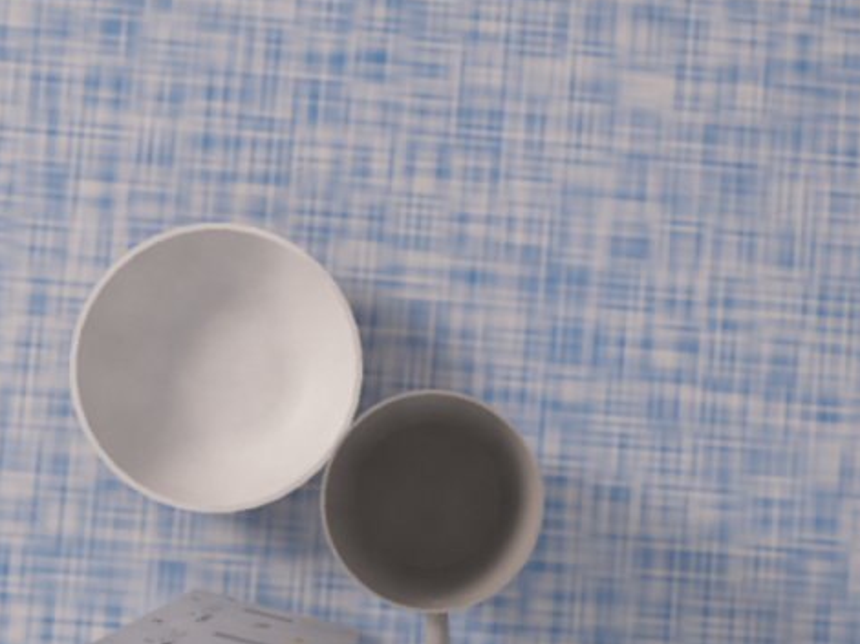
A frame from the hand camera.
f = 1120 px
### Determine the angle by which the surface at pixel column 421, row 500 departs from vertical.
roughly 90°

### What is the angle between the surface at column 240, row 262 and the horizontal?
roughly 46°

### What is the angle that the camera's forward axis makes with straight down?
roughly 8°

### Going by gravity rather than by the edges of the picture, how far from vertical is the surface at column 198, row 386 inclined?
roughly 90°

